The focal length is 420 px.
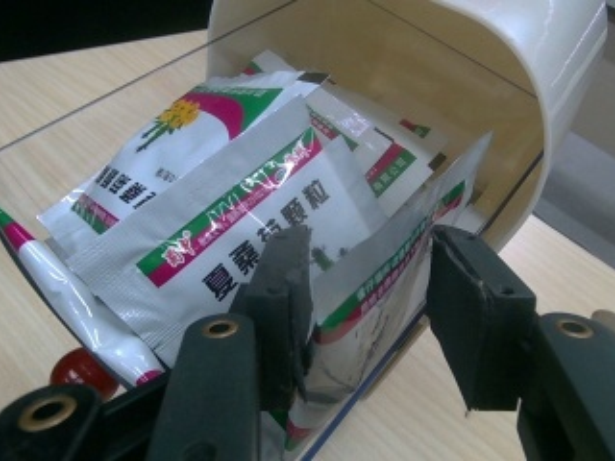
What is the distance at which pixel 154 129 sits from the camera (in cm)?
14.4

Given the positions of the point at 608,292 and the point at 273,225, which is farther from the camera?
the point at 608,292

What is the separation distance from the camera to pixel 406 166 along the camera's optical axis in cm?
17.1

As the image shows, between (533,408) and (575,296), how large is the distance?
34.3 cm

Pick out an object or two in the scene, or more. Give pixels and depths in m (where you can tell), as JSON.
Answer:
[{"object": "large silver sachet", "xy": [243, 221], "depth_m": 0.107}, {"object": "clear drawer wall", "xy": [2, 183]}, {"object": "upright sachet", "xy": [358, 317]}]

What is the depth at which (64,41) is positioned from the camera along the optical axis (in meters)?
0.532

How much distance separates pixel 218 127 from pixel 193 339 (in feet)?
0.259

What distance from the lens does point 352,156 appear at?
133 mm

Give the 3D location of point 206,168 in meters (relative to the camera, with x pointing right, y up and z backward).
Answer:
(-0.024, 0.015, -0.103)

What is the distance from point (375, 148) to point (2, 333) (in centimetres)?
22.2

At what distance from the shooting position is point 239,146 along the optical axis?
10.8 centimetres

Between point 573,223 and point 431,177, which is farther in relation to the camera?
point 573,223

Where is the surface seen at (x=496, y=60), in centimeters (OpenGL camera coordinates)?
(8.7, 7.8, -18.7)

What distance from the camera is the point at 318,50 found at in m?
0.204

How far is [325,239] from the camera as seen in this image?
120 mm

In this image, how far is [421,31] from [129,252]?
171 mm

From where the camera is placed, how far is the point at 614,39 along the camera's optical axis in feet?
3.638
